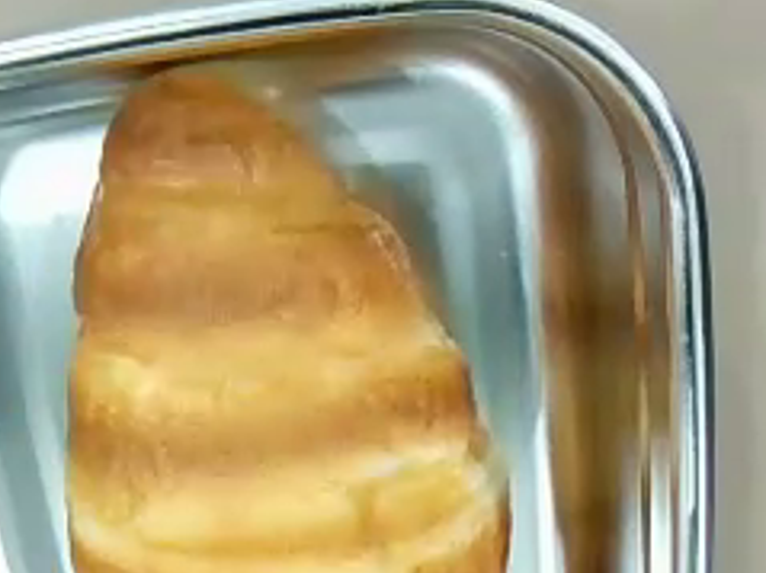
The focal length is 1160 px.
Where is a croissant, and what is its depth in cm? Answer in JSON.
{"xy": [283, 497], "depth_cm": 15.5}
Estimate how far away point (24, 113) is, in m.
0.174
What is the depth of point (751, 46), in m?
0.170
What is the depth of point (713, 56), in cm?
17.2
